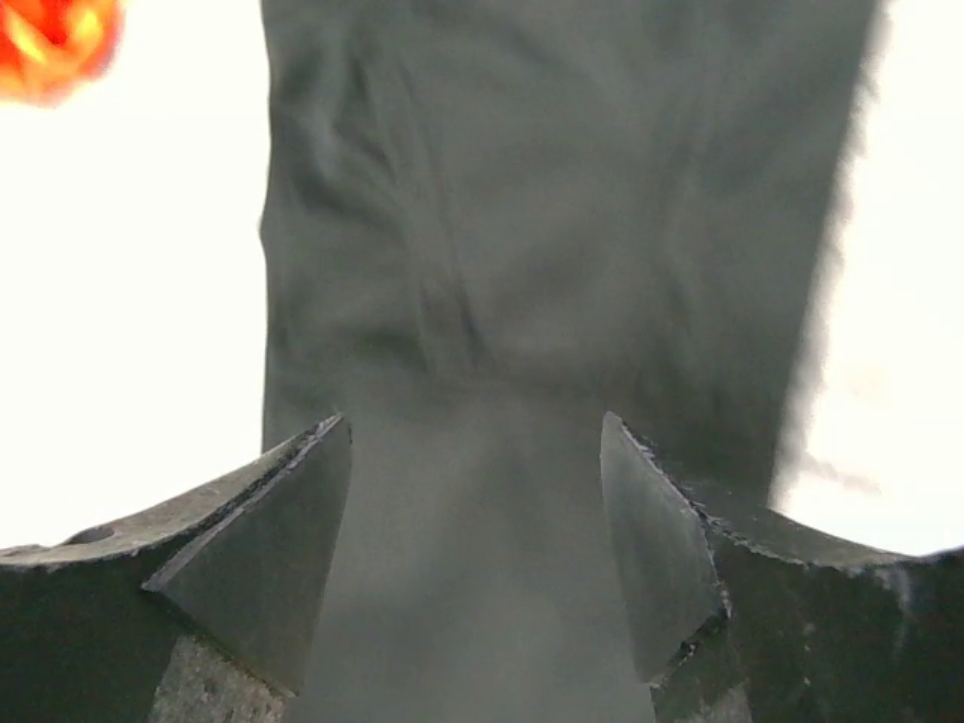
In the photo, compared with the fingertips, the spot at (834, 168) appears higher.
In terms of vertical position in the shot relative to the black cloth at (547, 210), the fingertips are further down.
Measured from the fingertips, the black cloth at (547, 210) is 126 millimeters away.
